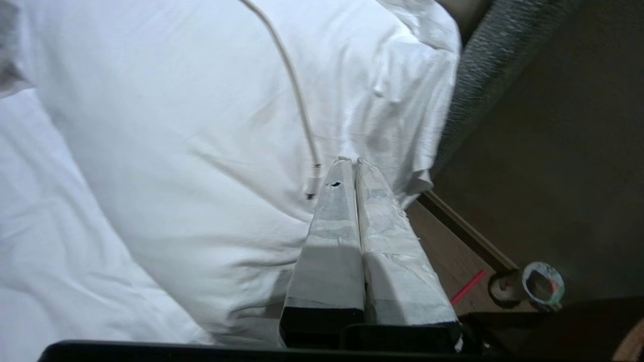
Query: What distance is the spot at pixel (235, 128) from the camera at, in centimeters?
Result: about 32.7 centimeters
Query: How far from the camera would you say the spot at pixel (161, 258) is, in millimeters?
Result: about 319 millimeters
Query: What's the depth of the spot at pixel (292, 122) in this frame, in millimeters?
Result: about 334 millimeters
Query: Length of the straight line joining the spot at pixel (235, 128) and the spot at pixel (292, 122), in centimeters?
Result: about 5.7 centimeters
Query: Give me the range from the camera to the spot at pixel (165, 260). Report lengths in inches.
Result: about 12.5 inches
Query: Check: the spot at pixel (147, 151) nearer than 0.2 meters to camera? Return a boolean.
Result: false
